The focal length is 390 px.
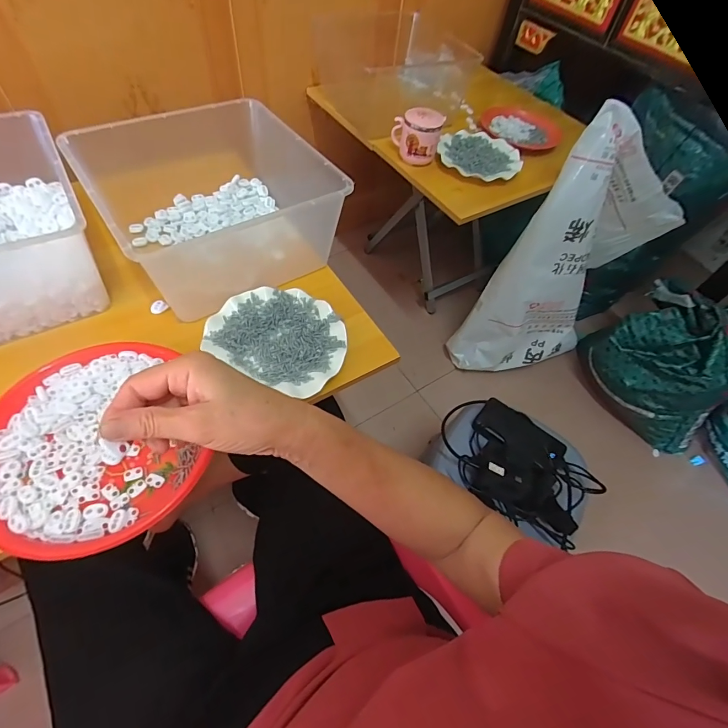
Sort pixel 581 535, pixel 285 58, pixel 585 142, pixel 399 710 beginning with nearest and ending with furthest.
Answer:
pixel 399 710, pixel 585 142, pixel 285 58, pixel 581 535

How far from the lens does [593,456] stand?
1165 millimetres

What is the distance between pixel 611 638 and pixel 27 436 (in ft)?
1.79

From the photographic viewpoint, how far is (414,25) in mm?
898

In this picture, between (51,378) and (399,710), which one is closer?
(399,710)

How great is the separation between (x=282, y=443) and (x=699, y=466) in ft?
3.58

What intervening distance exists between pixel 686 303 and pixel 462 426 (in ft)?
1.93

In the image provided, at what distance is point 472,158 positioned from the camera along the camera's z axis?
0.81 metres

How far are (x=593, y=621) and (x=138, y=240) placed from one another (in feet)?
2.32

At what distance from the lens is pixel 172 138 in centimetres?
58.3

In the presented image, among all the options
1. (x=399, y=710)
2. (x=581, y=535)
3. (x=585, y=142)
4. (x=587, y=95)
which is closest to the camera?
(x=399, y=710)

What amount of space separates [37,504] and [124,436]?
0.785 ft

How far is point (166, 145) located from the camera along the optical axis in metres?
0.59

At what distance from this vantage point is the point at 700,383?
829 millimetres

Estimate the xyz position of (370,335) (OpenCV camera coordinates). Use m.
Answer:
(0.010, -0.043, 0.575)

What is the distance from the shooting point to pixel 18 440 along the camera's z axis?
1.369 ft

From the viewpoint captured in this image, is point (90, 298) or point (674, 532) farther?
point (674, 532)

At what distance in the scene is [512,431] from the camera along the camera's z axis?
678 millimetres

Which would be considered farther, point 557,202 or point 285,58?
point 285,58

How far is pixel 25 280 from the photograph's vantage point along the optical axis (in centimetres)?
49.4

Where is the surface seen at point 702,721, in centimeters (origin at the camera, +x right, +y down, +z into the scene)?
(14.2, 15.0, 16.4)

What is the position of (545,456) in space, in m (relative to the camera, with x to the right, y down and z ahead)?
(0.304, 0.155, 0.653)

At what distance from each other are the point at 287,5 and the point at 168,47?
25.3 cm
